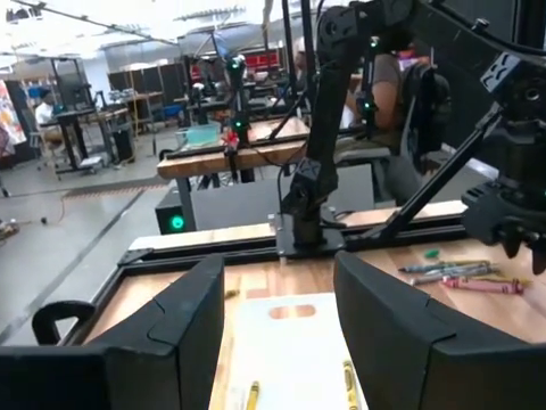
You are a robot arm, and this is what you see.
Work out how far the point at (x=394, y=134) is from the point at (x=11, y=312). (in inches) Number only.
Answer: 98.6
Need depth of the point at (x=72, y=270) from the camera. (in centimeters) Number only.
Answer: 263.1
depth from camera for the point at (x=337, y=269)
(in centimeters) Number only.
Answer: 10.3
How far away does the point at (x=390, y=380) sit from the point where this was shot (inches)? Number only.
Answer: 3.0
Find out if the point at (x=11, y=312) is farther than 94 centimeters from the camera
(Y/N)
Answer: Y
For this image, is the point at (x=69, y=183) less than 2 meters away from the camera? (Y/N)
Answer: N
